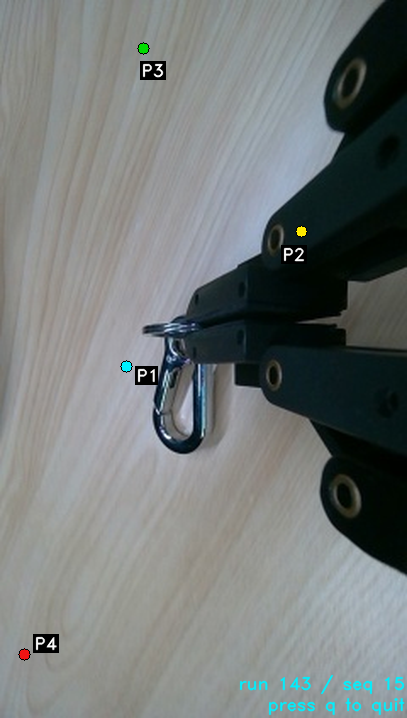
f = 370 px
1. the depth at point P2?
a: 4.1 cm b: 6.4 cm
b
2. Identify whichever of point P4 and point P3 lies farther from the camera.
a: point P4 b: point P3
a
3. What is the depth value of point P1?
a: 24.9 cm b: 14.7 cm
b
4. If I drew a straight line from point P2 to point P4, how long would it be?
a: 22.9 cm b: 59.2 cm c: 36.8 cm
a
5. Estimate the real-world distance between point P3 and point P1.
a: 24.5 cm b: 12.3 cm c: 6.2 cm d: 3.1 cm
b
